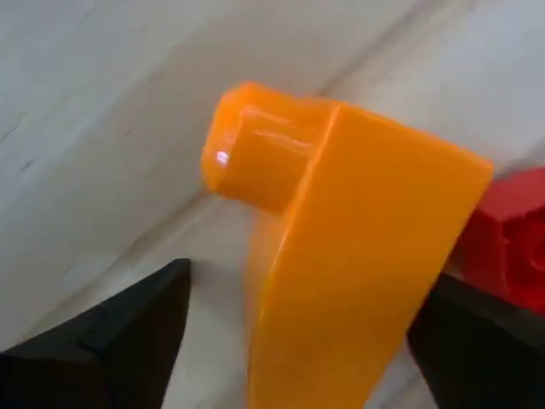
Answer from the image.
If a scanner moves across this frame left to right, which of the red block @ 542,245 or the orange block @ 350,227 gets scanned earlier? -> the orange block
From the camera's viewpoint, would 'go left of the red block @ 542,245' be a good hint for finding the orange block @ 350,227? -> yes
